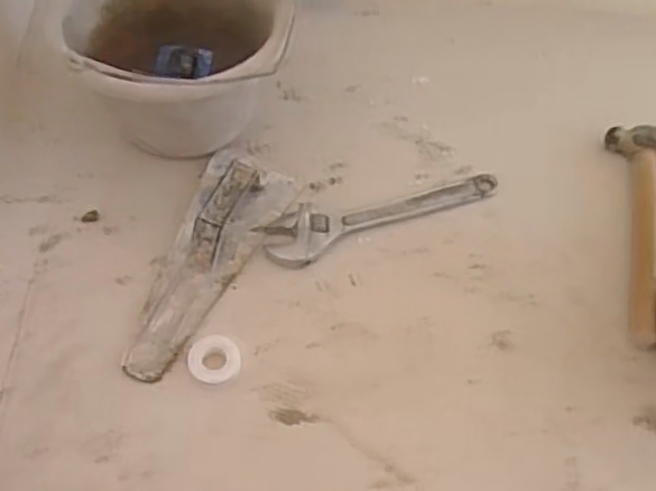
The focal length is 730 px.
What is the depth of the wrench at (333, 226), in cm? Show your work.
Opposite edges: (268, 257), (492, 174)
Actual span parallel to the image plane ≈ 28.0 cm
Span in the image = √((492 − 268)² + (257 − 174)²) = 239 px
Distance from the camera = focal length × actual span / span in the image = 730 × 28.0 / 239 = 85.5 cm
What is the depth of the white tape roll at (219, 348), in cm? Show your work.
Opposite edges: (186, 359), (241, 359)
Actual span parallel to the image plane ≈ 5.6 cm
Span in the image = 241 − 186 = 55 px
Distance from the camera = focal length × actual span / span in the image = 730 × 5.6 / 55 = 74.3 cm
